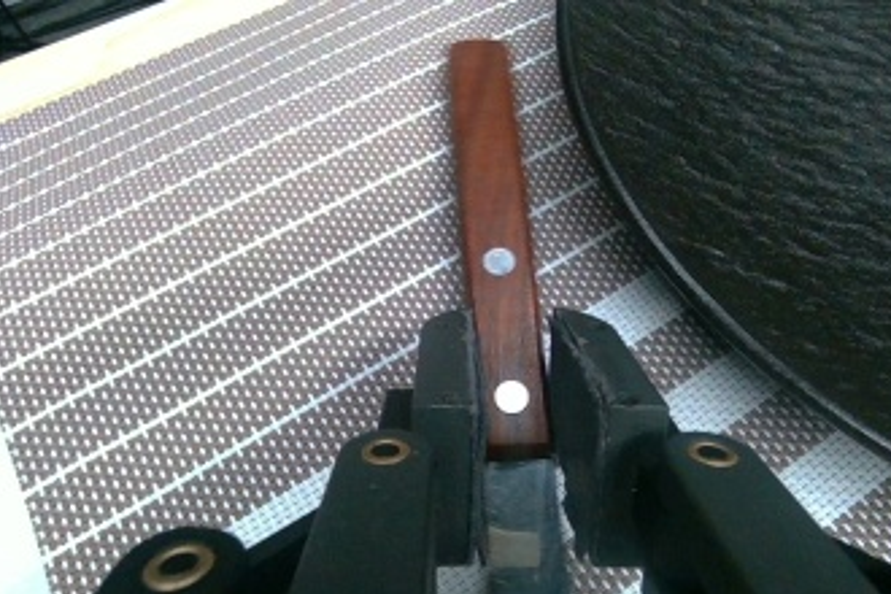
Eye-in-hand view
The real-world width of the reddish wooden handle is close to 11 mm.
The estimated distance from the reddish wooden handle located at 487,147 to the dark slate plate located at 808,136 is 72 mm.
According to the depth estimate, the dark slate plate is 124 mm from the camera.
